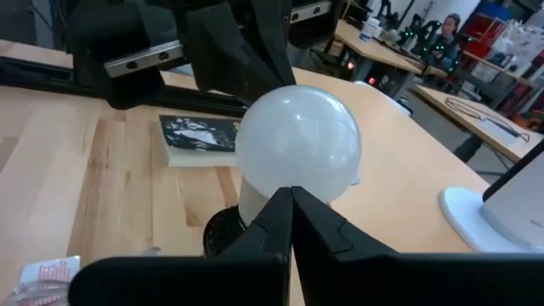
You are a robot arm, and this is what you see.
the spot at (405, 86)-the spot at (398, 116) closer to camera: the spot at (398, 116)
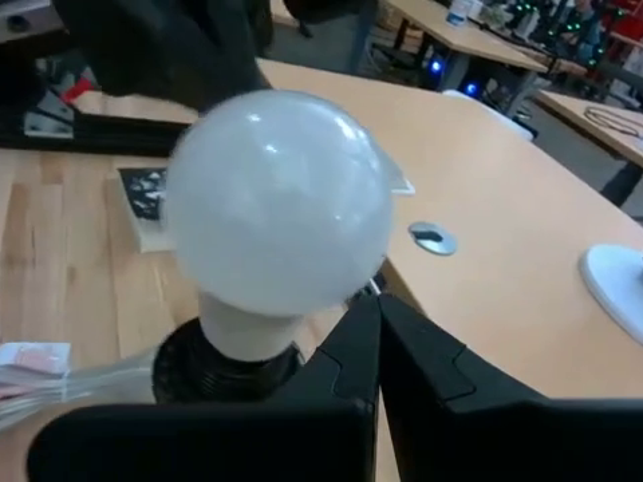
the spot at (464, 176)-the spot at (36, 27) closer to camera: the spot at (36, 27)
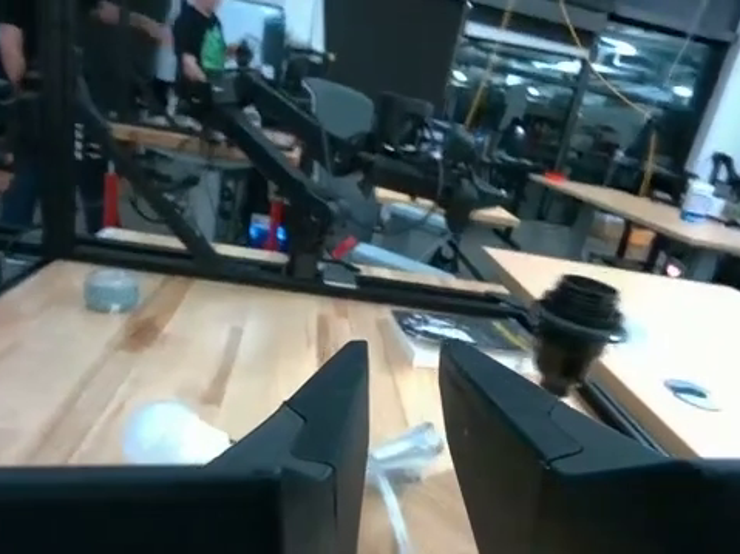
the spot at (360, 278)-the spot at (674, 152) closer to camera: the spot at (360, 278)
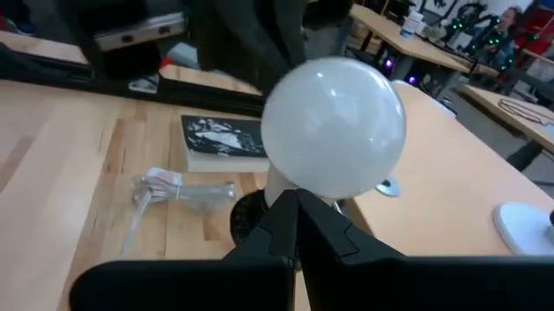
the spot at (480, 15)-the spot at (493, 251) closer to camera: the spot at (493, 251)
